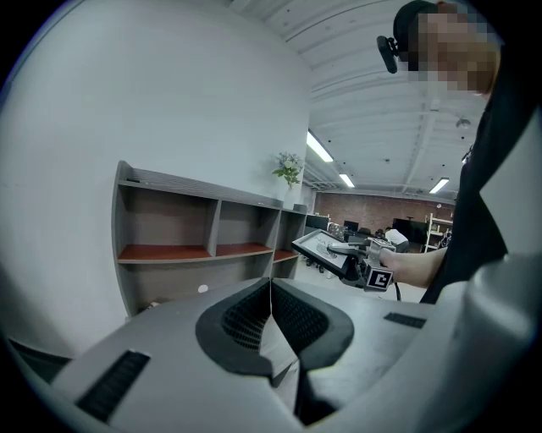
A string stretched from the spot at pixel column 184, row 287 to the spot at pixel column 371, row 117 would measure 269.9 cm.
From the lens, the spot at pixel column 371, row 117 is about 129.6 cm away.
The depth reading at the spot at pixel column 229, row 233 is 59.1 cm.
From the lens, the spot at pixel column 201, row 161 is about 44.1 cm away.
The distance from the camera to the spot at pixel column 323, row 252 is 33.7 cm.
